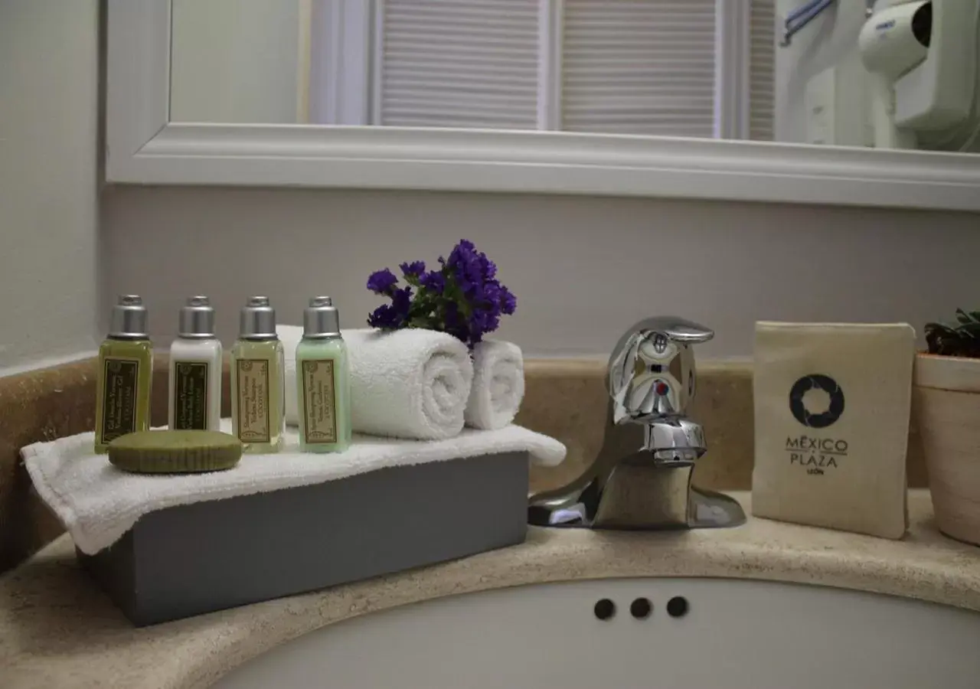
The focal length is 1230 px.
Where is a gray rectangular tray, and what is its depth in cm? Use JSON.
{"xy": [312, 538], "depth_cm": 79.7}
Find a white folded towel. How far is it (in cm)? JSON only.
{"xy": [135, 493], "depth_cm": 72.8}
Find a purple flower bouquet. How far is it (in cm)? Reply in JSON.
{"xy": [444, 296], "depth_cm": 89.7}
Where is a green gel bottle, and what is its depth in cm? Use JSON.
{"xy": [122, 374], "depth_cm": 84.8}
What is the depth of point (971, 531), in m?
0.941
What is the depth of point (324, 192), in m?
1.096
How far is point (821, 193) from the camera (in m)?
1.144
